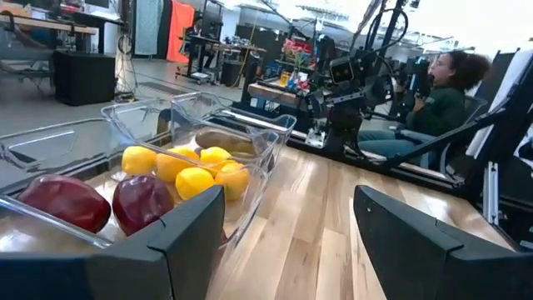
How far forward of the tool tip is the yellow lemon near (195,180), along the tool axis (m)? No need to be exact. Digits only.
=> 0.26
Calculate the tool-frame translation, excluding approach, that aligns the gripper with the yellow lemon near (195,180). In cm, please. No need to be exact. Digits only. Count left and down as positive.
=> (+12, +12)
